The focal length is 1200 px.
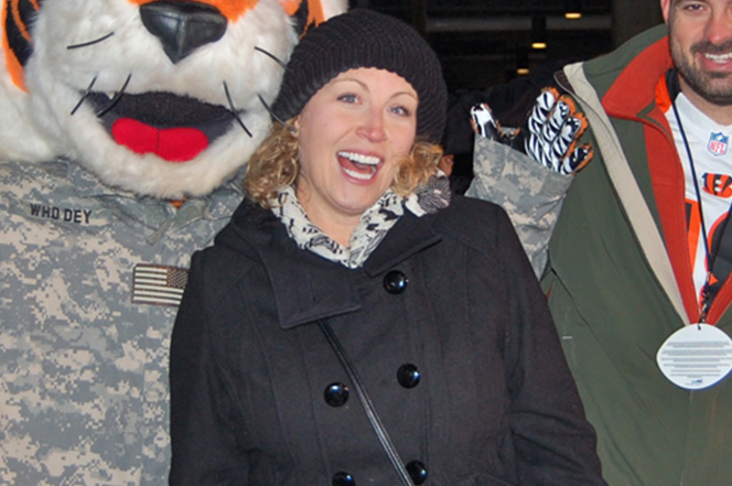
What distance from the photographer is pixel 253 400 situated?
5.38ft

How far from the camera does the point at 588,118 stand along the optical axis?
7.07ft

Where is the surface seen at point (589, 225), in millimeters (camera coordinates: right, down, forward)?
(402, -32, 2180)

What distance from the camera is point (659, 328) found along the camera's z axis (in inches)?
82.1

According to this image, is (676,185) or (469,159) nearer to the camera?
(676,185)

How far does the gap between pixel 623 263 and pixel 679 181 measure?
0.17m

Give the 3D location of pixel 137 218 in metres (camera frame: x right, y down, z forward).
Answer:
(-0.36, -0.04, 1.87)

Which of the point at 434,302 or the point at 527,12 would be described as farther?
the point at 527,12

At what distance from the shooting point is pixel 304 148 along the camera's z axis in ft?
5.74

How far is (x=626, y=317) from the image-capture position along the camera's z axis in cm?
211

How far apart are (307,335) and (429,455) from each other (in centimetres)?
23

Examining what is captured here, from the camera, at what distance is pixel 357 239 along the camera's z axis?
1697mm

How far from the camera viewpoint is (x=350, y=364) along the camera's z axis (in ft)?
5.39

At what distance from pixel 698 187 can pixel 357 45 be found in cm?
76

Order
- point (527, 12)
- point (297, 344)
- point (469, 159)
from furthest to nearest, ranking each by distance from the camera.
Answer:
point (527, 12), point (469, 159), point (297, 344)

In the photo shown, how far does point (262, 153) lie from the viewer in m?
1.79

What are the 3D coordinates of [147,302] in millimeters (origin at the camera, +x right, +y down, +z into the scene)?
(-336, 91, 1825)

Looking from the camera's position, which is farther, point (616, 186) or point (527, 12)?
point (527, 12)

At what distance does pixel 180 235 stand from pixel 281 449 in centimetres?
42

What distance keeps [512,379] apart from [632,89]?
0.72 m

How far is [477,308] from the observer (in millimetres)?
1688

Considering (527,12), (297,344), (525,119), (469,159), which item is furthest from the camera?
(527,12)

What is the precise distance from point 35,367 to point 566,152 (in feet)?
2.98
